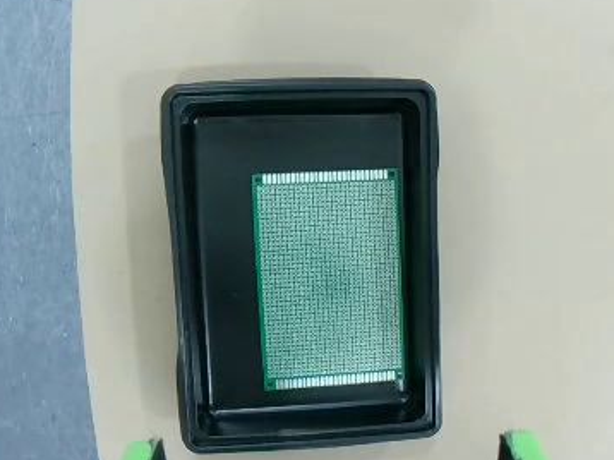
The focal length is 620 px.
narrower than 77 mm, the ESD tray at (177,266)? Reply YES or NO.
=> NO
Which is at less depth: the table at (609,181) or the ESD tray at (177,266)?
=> the ESD tray
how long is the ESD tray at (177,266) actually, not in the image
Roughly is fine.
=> 191 mm
